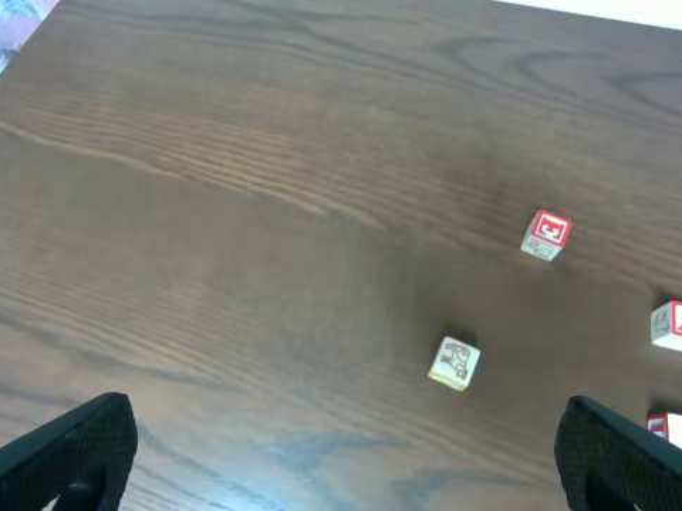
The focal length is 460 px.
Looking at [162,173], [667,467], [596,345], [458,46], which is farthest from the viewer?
[458,46]

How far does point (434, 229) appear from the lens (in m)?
0.44

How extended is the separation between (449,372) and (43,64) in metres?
0.59

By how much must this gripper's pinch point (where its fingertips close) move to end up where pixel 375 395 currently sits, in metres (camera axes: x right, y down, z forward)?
(0.030, 0.082, 0.288)

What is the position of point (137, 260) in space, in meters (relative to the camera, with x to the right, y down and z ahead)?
(-0.197, 0.005, 0.446)

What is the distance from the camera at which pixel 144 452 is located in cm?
37.4

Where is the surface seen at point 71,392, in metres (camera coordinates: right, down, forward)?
(-0.233, 0.119, 0.397)

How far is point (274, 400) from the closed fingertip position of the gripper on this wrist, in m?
0.31

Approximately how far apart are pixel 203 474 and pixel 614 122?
0.52 m

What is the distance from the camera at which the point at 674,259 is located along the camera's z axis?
419mm

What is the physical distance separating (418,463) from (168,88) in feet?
1.56

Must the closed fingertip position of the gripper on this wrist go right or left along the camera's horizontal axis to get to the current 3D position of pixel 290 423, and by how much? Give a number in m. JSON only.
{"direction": "left", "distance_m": 0.041}

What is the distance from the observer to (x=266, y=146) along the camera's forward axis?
0.49 meters

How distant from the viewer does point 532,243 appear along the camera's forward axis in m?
0.41

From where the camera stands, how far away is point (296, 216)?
0.46 m

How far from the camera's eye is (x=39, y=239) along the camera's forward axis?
1.512ft

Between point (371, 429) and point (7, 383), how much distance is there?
321mm

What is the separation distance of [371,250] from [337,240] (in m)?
0.03

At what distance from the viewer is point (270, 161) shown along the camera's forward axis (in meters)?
0.49

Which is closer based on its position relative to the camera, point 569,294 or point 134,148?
point 569,294

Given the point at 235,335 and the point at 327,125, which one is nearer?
the point at 235,335

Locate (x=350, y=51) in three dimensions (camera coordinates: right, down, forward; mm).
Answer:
(11, -242, 545)

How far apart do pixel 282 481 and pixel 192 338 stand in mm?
144

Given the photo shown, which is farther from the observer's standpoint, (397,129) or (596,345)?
(397,129)

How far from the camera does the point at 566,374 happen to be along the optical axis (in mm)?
383

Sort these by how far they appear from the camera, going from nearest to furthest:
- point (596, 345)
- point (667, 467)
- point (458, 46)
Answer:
point (667, 467) → point (596, 345) → point (458, 46)

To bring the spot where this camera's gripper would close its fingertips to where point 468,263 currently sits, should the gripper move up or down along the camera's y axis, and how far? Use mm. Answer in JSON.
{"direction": "up", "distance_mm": 27}
